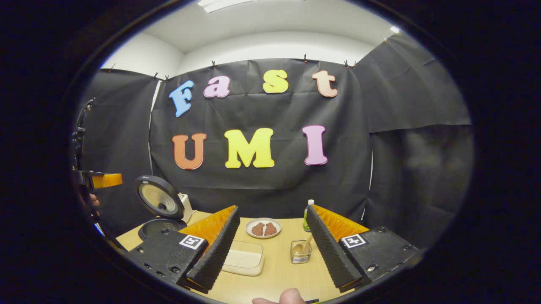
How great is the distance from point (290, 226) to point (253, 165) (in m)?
0.537

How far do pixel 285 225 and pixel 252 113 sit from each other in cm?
89.2

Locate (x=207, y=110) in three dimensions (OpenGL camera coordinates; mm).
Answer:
(-496, 387, -920)

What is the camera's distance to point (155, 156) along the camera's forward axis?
0.860m

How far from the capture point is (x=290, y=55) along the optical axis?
967 millimetres

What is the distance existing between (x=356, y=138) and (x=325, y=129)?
0.916 feet

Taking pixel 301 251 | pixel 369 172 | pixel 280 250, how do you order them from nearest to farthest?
pixel 301 251 < pixel 280 250 < pixel 369 172

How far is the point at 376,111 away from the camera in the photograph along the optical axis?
0.754 meters

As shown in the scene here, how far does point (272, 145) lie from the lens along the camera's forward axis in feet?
3.155

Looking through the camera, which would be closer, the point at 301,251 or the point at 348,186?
the point at 301,251

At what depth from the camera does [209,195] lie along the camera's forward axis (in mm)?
938

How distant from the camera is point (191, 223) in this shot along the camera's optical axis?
0.646 meters

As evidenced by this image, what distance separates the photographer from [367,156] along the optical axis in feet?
2.880

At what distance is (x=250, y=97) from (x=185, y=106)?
1.829ft

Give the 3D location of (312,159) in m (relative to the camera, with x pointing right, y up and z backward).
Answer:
(0.295, -0.038, -0.937)

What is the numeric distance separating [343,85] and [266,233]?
1.389m

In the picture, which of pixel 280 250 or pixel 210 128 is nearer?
pixel 280 250

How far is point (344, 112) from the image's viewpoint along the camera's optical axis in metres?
0.925

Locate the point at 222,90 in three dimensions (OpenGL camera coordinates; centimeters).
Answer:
(-39.6, 58.7, -91.9)

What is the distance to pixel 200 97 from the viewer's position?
2.959 feet

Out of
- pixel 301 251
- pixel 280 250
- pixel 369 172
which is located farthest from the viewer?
pixel 369 172

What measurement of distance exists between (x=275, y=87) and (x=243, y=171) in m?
0.777

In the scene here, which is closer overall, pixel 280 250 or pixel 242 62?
pixel 280 250
